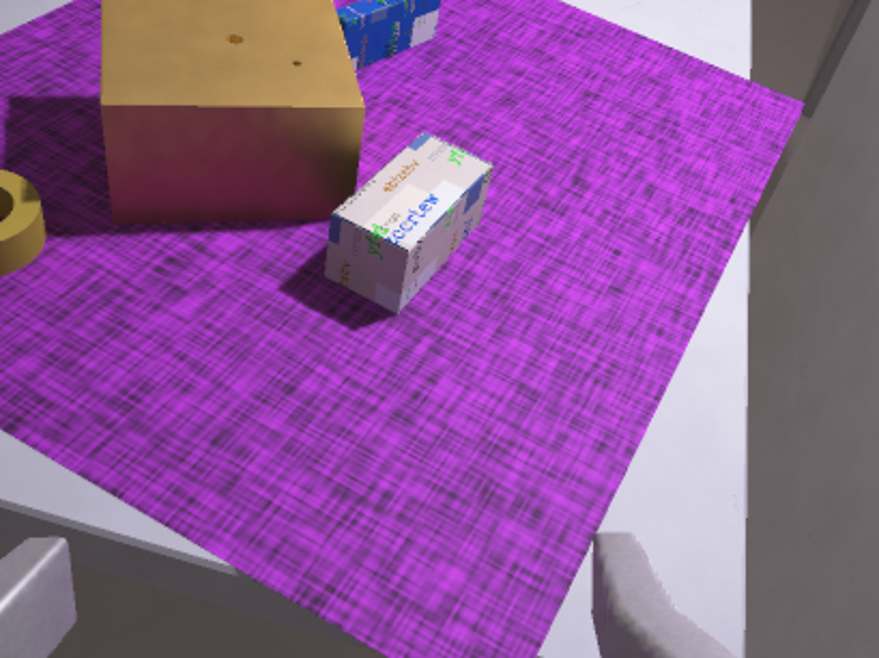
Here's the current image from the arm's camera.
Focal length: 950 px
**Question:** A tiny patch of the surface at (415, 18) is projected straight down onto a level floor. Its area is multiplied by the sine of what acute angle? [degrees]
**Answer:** 0 deg

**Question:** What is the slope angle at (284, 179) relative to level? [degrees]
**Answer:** 90 deg

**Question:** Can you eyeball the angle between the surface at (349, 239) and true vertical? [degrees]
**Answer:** 0 deg

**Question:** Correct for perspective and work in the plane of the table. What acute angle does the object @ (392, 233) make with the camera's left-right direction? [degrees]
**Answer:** 61 deg

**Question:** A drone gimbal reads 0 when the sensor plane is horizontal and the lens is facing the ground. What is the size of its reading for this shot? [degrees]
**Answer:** 44 deg

